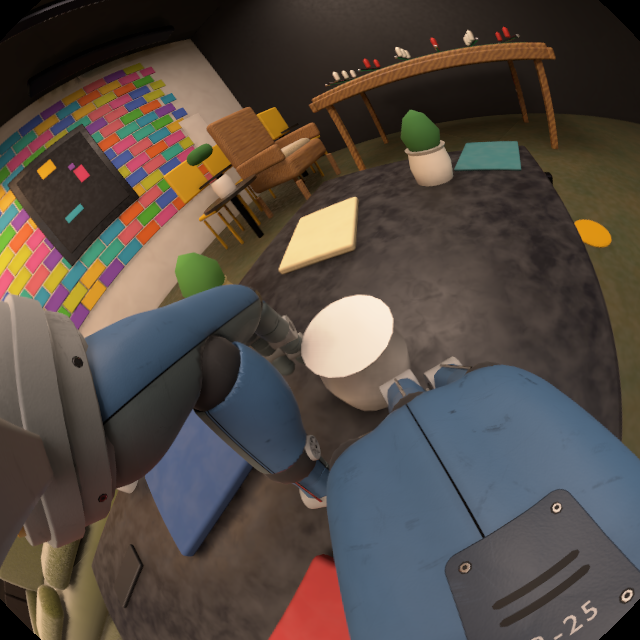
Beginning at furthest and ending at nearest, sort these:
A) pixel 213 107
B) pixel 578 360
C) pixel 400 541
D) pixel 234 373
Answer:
pixel 213 107, pixel 578 360, pixel 234 373, pixel 400 541

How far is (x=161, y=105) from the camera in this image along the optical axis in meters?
2.33

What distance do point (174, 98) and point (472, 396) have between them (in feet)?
15.80

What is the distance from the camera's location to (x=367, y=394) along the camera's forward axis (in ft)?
0.84

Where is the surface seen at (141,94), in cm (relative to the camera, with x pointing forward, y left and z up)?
(201.9, 261.9, 330.9)

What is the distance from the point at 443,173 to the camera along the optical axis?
534 mm

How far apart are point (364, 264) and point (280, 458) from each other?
1.399 ft

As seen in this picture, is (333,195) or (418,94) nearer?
(333,195)

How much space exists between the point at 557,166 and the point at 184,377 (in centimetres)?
222.6

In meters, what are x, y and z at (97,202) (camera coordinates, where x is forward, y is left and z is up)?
(2.015, 2.679, 1.415)

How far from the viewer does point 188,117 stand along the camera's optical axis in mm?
2757

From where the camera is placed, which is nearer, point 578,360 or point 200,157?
point 578,360

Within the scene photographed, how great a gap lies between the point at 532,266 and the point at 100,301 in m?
3.56

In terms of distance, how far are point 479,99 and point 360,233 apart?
146.78 inches

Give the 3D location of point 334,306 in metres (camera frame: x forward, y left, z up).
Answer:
(0.298, -0.017, 0.016)

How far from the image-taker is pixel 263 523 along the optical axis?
0.831ft

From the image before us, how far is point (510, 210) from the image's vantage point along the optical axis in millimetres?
381

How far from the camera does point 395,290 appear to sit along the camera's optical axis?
16.01 inches

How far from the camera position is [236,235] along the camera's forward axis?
96.68 inches

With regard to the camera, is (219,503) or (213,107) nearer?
(219,503)

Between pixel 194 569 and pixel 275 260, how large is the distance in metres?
0.74

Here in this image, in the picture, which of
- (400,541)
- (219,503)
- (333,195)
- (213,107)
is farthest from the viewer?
(213,107)

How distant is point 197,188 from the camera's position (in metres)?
2.33
